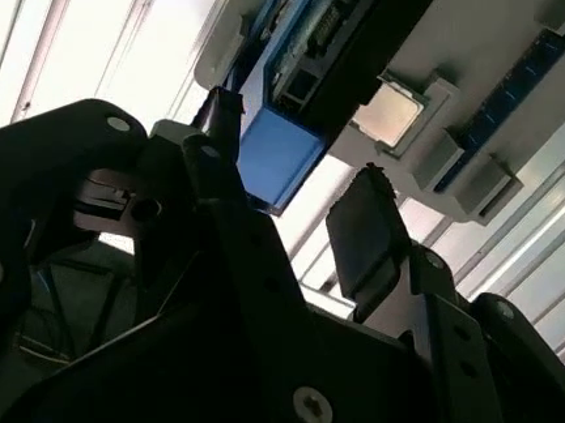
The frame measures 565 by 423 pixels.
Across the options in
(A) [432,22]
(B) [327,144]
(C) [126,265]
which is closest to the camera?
(B) [327,144]

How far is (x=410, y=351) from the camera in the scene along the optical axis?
95mm

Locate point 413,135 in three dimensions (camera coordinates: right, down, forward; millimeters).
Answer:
(77, -45, 307)

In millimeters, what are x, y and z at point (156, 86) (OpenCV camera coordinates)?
(-75, -74, 303)

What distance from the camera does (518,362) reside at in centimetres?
10.6

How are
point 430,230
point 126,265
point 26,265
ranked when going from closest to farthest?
point 26,265 < point 430,230 < point 126,265

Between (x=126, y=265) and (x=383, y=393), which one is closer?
(x=383, y=393)

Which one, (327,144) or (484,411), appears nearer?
(484,411)

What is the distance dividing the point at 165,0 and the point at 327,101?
6.78 inches

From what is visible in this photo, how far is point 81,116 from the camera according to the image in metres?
0.098

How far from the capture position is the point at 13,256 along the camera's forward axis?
6.7cm

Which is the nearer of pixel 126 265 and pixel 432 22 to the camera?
pixel 432 22

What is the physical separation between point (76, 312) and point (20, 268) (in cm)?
150.8

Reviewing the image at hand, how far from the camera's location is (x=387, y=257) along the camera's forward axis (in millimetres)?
124

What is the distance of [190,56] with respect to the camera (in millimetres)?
294

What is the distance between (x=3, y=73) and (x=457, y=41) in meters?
0.262

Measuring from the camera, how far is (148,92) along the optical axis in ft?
0.999

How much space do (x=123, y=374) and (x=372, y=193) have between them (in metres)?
0.091

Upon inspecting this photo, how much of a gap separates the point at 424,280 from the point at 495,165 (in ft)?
0.770

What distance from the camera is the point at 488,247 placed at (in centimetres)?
37.8

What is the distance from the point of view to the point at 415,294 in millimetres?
107

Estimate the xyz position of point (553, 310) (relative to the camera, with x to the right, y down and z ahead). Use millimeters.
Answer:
(209, 76, 412)

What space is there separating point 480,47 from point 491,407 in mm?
252
